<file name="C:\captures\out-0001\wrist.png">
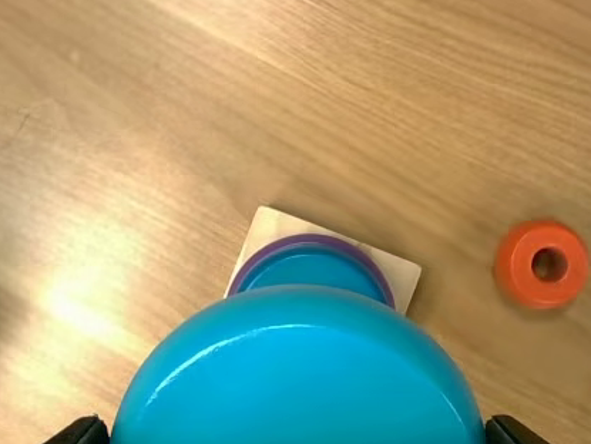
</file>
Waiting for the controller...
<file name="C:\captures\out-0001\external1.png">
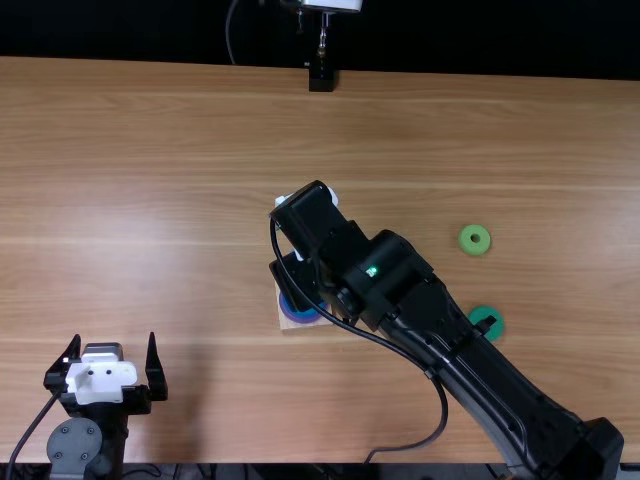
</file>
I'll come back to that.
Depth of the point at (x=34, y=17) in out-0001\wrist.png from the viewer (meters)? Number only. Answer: 0.29
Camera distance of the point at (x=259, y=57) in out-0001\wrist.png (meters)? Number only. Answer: 0.29
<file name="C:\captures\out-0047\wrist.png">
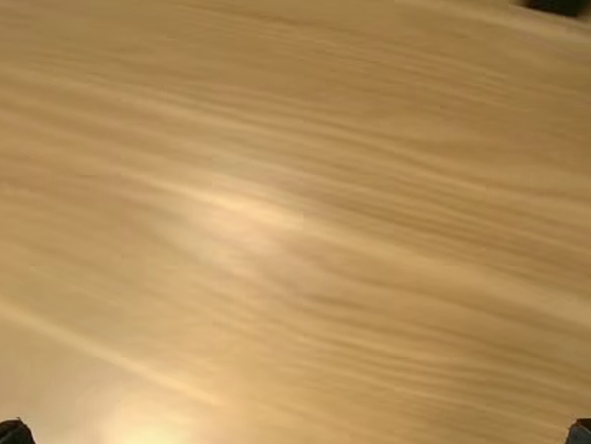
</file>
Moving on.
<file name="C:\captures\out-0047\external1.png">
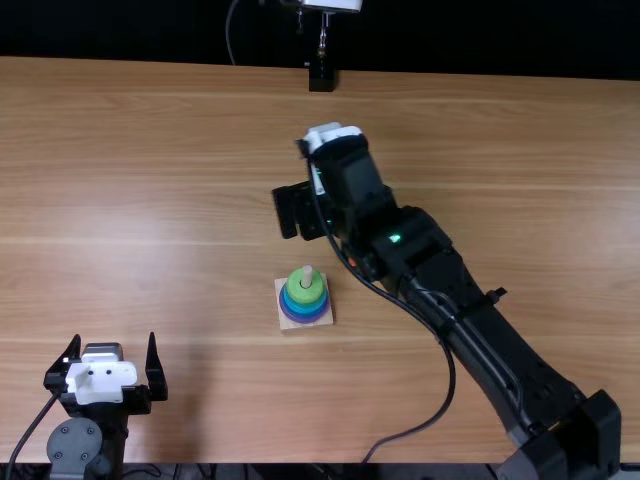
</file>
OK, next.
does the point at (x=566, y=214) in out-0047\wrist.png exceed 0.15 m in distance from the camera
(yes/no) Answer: Yes
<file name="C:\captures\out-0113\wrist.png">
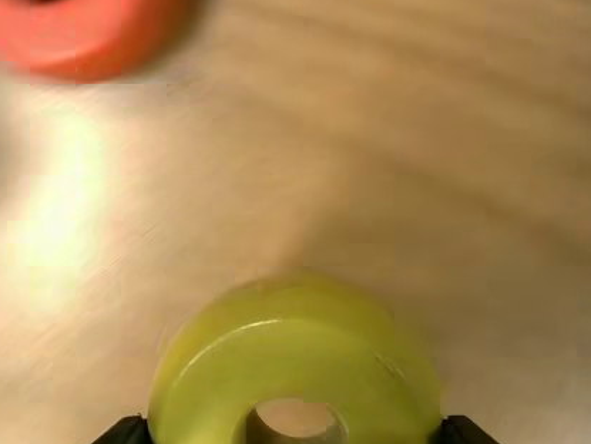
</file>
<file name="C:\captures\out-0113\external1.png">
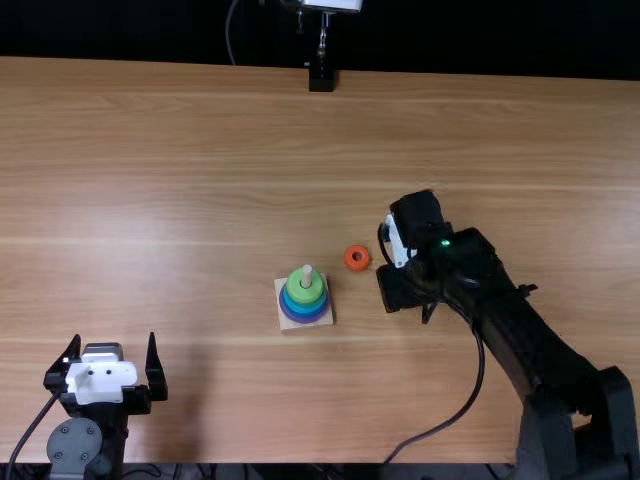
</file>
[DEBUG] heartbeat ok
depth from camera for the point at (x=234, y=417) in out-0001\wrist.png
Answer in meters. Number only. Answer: 0.08
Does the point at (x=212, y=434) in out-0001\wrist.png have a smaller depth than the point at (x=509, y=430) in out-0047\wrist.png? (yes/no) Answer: Yes
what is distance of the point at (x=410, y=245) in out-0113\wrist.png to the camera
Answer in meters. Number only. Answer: 0.13
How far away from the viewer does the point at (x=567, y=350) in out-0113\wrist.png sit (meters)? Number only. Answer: 0.13
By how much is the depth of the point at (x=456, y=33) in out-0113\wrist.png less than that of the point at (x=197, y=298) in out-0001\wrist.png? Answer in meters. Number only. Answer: 0.17
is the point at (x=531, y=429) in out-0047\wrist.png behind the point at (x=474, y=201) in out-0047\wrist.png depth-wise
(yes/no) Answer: No
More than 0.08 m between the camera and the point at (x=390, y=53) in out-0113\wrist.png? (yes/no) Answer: Yes
